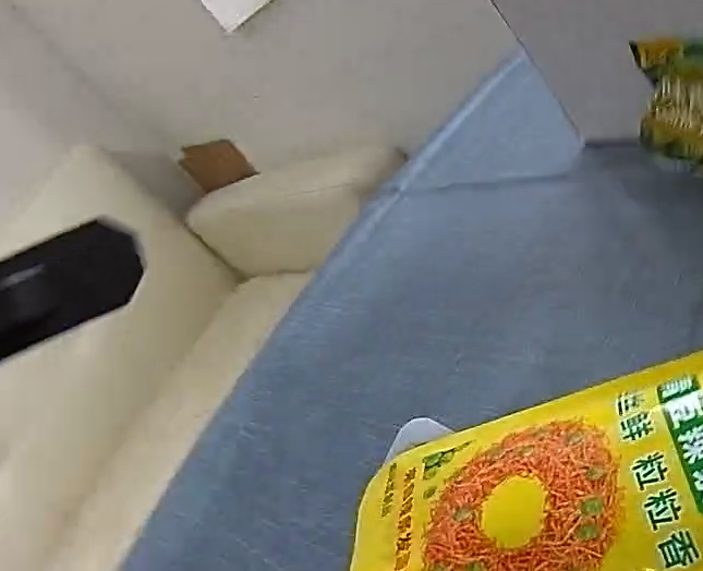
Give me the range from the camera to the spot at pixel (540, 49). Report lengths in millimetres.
about 259 millimetres

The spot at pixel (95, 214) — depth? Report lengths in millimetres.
about 1262 millimetres

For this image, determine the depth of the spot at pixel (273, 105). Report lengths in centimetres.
about 100.0 centimetres

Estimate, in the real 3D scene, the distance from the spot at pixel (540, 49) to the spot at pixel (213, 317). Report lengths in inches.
about 45.6 inches

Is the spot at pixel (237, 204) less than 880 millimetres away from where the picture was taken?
no

